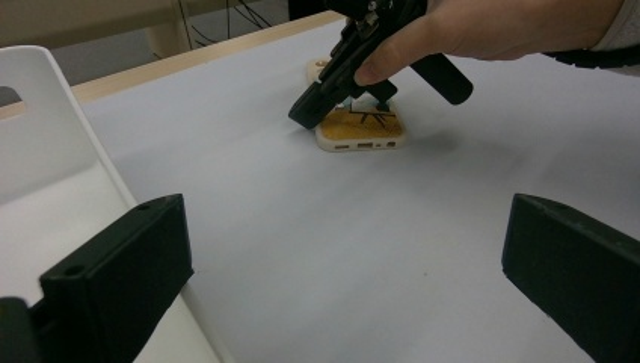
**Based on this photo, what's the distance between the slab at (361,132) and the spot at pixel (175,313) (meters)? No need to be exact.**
Roughly 0.20 m in a straight line.

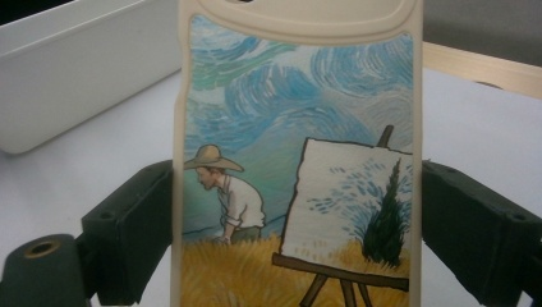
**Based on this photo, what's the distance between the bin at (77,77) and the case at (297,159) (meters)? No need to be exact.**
Roughly 0.31 m in a straight line.

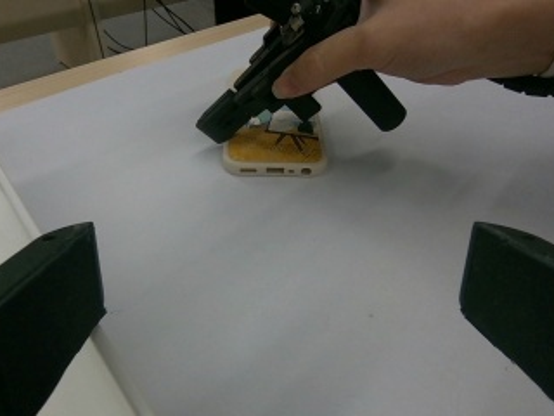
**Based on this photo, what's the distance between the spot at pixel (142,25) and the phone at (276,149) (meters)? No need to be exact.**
Roughly 2.14 m in a straight line.

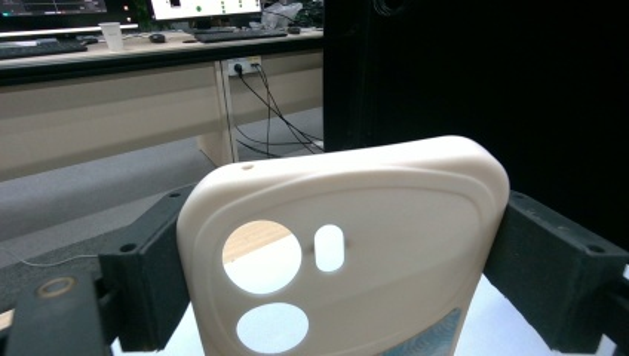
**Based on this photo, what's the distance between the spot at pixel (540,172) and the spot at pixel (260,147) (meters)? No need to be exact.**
Roughly 1.60 m in a straight line.

